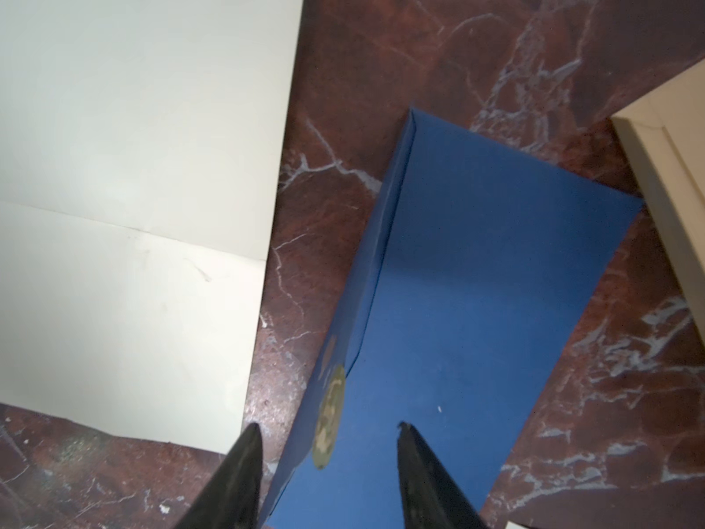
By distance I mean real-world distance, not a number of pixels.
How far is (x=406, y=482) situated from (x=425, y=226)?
95 mm

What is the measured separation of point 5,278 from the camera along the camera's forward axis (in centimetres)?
14.0

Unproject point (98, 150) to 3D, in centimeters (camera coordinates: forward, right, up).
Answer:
(13.1, -12.1, 5.0)

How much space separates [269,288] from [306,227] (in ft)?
0.112

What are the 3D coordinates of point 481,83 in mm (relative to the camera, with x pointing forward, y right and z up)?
(136, 56, 74)

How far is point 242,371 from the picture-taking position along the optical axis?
0.500 feet

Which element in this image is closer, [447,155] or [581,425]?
[447,155]

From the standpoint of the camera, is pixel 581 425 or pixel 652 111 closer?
pixel 652 111

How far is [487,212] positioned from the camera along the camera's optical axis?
0.469 feet

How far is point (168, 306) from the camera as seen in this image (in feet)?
0.476

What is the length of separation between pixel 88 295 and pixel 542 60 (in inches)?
9.38

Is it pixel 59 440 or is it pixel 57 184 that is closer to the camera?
pixel 57 184

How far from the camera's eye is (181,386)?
0.152 m

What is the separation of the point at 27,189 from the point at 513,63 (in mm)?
234

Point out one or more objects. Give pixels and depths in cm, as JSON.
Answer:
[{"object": "blue envelope", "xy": [486, 296], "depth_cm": 15.0}]

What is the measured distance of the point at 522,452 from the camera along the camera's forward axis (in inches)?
6.47

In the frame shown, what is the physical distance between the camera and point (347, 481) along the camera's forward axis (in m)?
0.163

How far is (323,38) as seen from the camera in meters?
0.131
